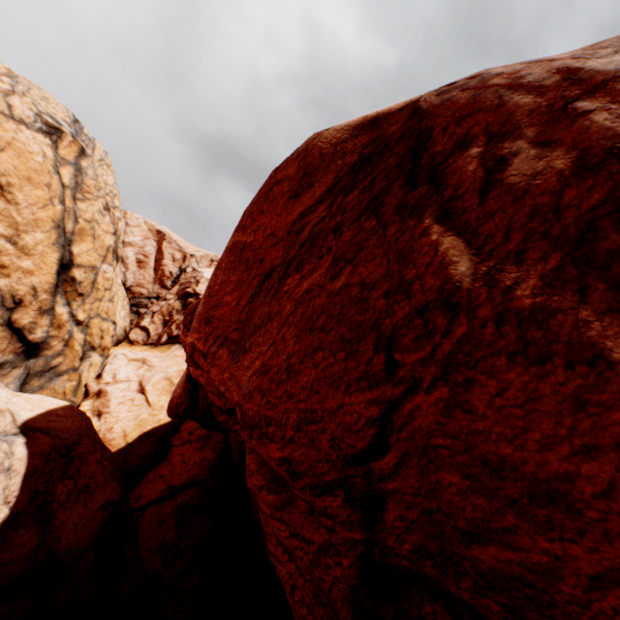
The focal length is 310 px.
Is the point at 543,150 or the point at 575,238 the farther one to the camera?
the point at 543,150

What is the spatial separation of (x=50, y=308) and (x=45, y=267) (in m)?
2.43

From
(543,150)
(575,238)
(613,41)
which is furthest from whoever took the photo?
(613,41)

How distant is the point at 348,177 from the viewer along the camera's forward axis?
5.32 m

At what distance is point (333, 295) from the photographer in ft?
14.6

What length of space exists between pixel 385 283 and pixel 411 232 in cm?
75

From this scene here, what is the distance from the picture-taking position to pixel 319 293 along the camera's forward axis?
4.70 m

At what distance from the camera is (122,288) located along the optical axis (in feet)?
113

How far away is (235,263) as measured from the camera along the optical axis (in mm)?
6285

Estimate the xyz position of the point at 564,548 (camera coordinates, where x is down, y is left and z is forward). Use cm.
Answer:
(205, -219, 266)

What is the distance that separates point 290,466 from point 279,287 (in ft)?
9.21

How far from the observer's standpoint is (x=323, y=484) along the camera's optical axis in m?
4.34

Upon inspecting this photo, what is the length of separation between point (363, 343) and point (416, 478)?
5.56ft

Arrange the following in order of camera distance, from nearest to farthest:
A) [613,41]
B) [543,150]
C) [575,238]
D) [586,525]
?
[586,525] < [575,238] < [543,150] < [613,41]

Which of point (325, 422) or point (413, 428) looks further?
point (325, 422)

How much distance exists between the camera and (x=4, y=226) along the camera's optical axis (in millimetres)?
15445

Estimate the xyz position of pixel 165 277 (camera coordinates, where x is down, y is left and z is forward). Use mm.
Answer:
(-3913, 17461, 37375)

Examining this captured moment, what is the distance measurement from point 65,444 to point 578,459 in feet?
28.1

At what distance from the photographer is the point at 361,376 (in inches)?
154

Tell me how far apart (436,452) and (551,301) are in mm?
2003

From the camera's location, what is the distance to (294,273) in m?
5.16

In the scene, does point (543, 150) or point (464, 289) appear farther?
point (543, 150)

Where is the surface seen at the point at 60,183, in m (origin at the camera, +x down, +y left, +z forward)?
(-7.47, 14.74, 18.31)
